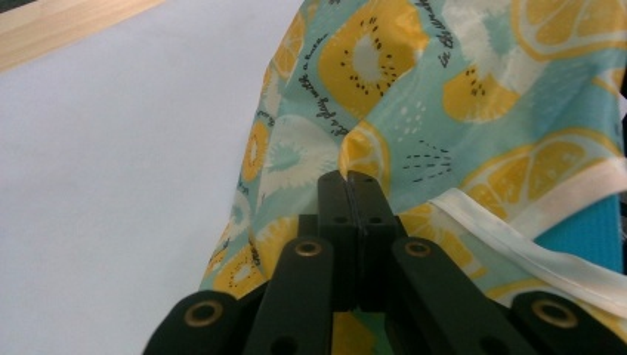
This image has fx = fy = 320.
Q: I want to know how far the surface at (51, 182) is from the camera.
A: 0.265 meters
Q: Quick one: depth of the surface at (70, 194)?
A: 0.266 meters
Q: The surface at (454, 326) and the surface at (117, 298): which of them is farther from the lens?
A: the surface at (117, 298)
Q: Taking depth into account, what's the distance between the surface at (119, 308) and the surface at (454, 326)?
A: 0.279 meters
